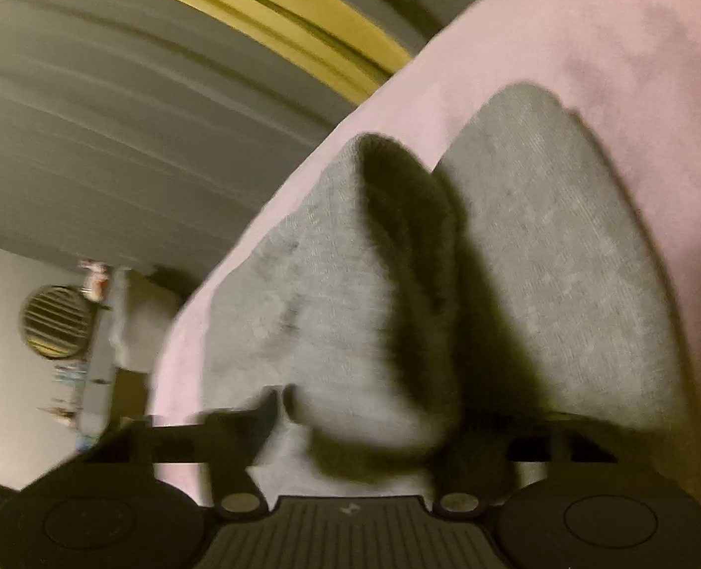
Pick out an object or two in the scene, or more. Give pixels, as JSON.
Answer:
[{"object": "pants", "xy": [346, 288]}]

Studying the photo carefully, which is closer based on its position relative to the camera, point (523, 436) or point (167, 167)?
point (523, 436)

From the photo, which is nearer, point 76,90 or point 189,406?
point 189,406

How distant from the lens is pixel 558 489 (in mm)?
52

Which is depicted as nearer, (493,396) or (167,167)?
(493,396)

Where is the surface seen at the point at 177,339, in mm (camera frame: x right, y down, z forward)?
(-383, 116, 740)

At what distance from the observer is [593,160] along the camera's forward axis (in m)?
0.110

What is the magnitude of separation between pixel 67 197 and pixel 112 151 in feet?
1.272

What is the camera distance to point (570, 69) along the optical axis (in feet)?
0.525

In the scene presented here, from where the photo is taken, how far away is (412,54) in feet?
2.880

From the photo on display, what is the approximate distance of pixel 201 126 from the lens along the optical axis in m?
1.072

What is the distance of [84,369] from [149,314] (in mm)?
582

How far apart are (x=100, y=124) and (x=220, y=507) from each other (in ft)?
4.571

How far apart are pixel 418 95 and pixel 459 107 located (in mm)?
64

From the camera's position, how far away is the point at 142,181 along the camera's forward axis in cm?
121.9

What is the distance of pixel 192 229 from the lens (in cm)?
146.1

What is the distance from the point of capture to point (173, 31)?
0.784 meters

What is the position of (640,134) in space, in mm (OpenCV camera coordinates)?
(133, -72, 120)
